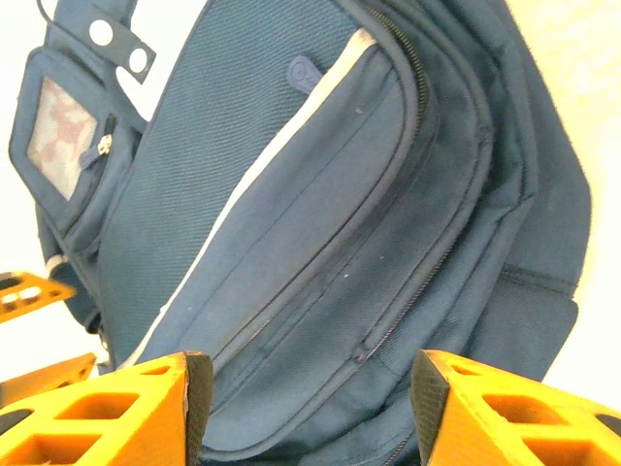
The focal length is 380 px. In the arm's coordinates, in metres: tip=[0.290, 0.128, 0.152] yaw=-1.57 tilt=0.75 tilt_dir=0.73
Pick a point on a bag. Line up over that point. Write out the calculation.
Bag: pixel (350, 191)
Spot straight below the gripper: (397, 328)
Offset right in the picture ≈ -0.019 m
Offset up in the picture ≈ 0.054 m
Picture right, in the arm's axes = (cos(yaw), sin(yaw)) = (cos(-1.57), sin(-1.57)) = (0.001, -1.000)
Picture up, in the arm's axes = (-sin(yaw), cos(yaw)) = (1.000, 0.001)
Move = offset right * picture right + offset up * picture up = -0.019 * (0.001, -1.000) + 0.054 * (1.000, 0.001) = (0.054, 0.019) m
Target = tip + move = (0.290, 0.128) + (0.054, 0.019) = (0.344, 0.147) m
Distance to move = sqrt(0.054^2 + 0.019^2) = 0.057 m
Lined up before the move (within 0.02 m)? 0.057 >= 0.02, so no
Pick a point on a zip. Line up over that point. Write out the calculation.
Zip: pixel (104, 146)
Spot straight below the gripper: (397, 328)
Offset right in the picture ≈ -0.220 m
Offset up in the picture ≈ 0.107 m
Picture right, in the arm's axes = (cos(yaw), sin(yaw)) = (cos(-1.57), sin(-1.57)) = (0.001, -1.000)
Picture up, in the arm's axes = (-sin(yaw), cos(yaw)) = (1.000, 0.001)
Move = offset right * picture right + offset up * picture up = -0.220 * (0.001, -1.000) + 0.107 * (1.000, 0.001) = (0.107, 0.220) m
Target = tip + move = (0.290, 0.128) + (0.107, 0.220) = (0.397, 0.348) m
Distance to move = sqrt(0.107^2 + 0.220^2) = 0.245 m
Lined up before the move (within 0.02 m)? 0.245 >= 0.02, so no
